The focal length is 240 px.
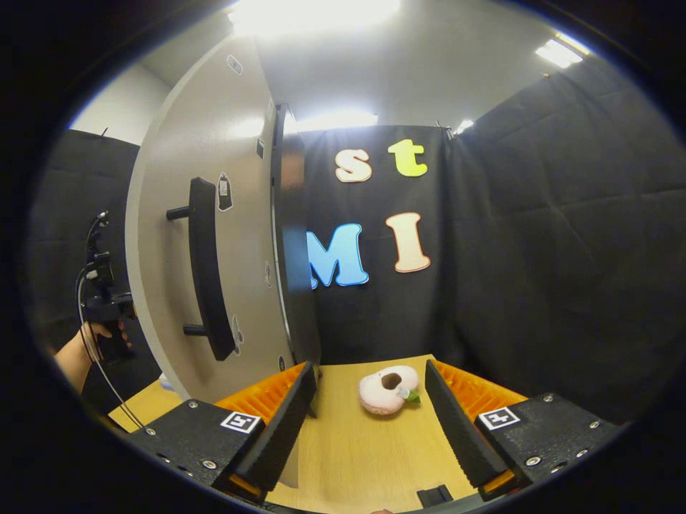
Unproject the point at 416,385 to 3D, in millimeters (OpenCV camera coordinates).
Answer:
(196, 406, 519)

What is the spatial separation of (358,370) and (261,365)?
564 mm

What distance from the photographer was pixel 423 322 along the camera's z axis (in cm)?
88.1

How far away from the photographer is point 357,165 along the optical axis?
0.998 metres

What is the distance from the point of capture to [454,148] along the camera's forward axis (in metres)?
0.913

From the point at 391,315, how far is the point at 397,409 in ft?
1.596

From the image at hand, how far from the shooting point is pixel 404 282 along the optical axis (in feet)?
2.975

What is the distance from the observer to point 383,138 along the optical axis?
1.022m

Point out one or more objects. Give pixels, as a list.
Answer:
- tabletop (359,450)
- door (203,236)

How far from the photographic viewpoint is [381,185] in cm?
97.5

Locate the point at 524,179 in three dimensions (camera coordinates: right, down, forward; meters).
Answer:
(0.611, -0.314, 0.561)

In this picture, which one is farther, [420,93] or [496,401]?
[420,93]

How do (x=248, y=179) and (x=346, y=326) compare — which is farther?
(x=346, y=326)

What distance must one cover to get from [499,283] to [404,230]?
0.461m

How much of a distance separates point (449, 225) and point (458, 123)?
2.278 meters

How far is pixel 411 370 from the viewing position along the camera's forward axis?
21.82 inches

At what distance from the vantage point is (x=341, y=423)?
0.431 meters

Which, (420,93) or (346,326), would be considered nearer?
(346,326)
